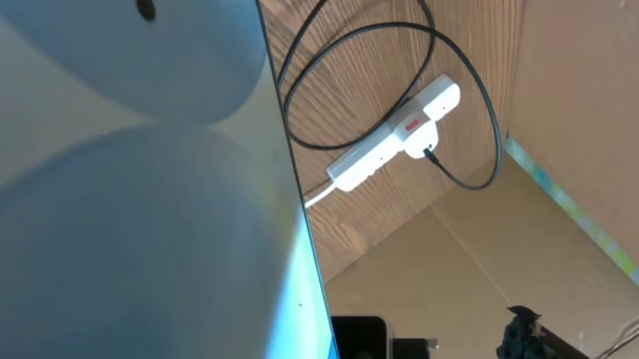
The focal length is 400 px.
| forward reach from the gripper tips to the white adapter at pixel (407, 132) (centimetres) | 41.2 |
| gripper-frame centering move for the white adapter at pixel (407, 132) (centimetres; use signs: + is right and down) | (7.8, 7.2) |
